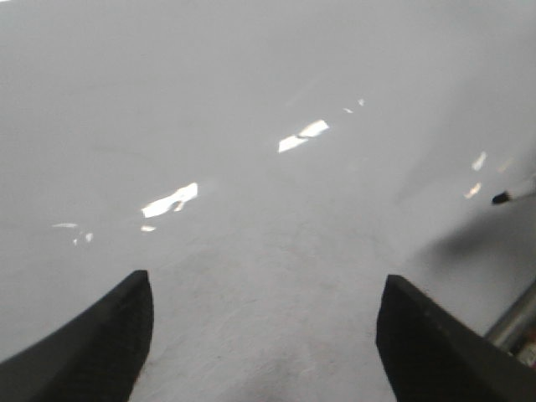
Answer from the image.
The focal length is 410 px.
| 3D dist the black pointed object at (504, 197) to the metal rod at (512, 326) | 10 centimeters |
